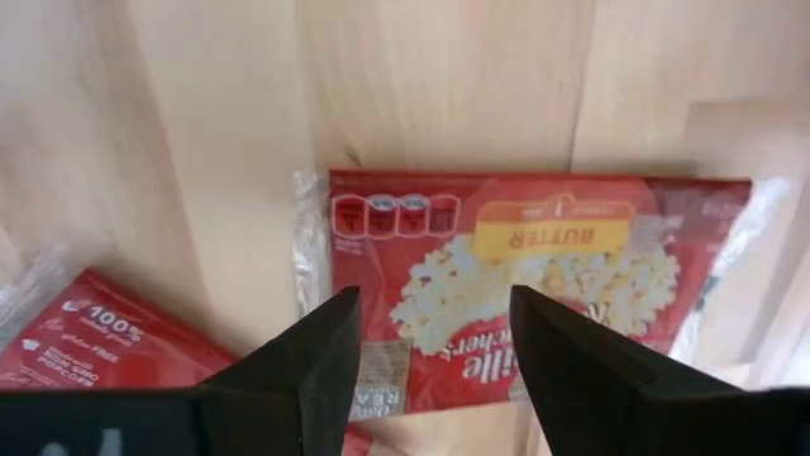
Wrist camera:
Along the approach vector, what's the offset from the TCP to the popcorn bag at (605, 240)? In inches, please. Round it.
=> 2 inches in the pointing direction.
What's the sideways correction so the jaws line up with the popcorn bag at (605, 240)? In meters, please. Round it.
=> Should be 0.06 meters right.
